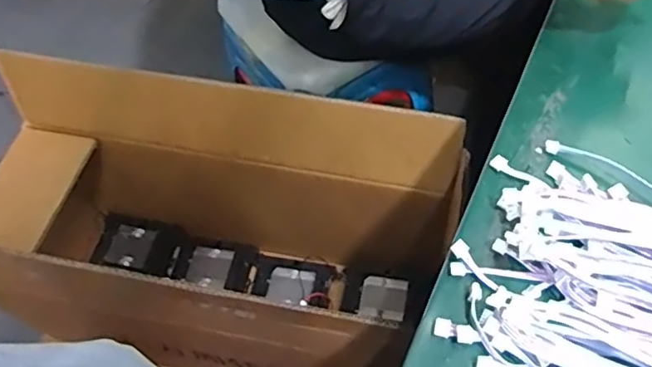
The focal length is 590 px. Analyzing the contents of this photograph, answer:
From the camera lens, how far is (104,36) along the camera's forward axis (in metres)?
1.748

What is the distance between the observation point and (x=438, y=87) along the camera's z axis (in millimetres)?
1250

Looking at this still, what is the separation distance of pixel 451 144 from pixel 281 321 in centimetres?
27.7

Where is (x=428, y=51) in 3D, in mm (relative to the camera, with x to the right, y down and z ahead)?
(144, -183, 800)

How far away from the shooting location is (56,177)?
0.771m

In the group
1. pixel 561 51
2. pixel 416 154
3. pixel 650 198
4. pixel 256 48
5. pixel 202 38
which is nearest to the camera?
pixel 650 198

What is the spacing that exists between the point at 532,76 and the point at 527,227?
152mm

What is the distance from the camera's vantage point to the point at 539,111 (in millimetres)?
475

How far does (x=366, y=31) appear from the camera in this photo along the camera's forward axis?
0.778m

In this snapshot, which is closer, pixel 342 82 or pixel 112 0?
pixel 342 82

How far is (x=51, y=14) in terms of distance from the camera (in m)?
1.748

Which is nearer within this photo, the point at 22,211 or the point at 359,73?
the point at 22,211

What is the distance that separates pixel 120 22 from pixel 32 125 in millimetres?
997

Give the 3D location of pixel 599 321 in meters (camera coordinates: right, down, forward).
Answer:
(0.176, 0.089, 0.359)

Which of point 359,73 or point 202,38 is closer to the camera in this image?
point 359,73

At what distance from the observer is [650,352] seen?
347mm

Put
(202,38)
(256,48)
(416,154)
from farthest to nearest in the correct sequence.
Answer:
(202,38) > (256,48) > (416,154)

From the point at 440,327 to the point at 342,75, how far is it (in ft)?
1.916

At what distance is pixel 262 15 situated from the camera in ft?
2.896

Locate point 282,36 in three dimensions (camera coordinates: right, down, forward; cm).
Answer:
(-6.1, -22.0, 89.1)

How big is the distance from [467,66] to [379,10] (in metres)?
0.515

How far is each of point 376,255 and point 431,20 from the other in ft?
1.223

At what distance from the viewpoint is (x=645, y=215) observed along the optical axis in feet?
1.253
